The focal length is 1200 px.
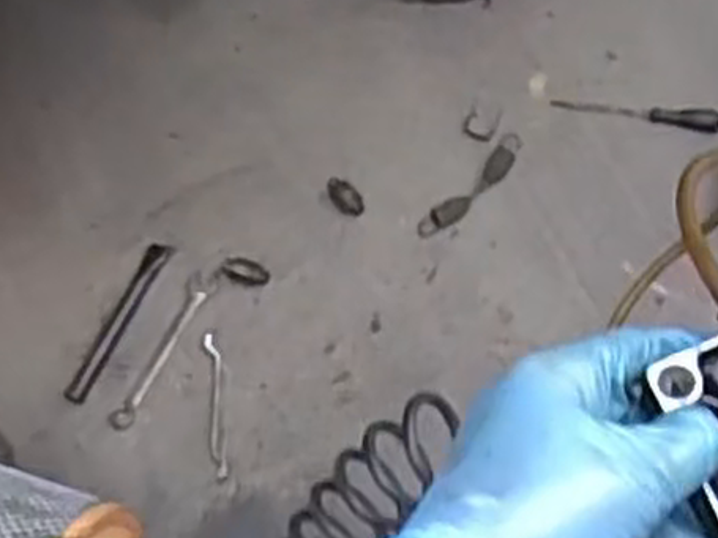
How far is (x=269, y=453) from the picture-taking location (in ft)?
4.744

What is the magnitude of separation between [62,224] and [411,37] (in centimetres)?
53.6

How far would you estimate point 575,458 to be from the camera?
36.6cm

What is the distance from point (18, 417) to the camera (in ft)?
4.916

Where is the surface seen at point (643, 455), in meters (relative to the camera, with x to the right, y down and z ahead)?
(0.088, 0.058, 0.371)

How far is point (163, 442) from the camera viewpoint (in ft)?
4.777

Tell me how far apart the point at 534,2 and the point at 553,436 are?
140.9 centimetres

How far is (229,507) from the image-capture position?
142.1cm

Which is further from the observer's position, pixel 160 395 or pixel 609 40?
pixel 609 40

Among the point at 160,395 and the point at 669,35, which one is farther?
the point at 669,35

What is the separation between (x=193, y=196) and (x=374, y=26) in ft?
1.180

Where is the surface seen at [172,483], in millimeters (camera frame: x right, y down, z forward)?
(-213, 247, 1425)

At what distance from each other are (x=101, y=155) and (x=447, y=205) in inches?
18.72

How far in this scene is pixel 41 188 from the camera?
1.642 m

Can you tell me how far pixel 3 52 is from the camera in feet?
5.680

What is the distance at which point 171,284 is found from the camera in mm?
1554

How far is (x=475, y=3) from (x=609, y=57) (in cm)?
20.7

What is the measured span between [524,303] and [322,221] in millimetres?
285

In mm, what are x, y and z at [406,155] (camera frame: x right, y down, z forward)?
(63, -151, 1598)

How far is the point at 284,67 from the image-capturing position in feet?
5.561
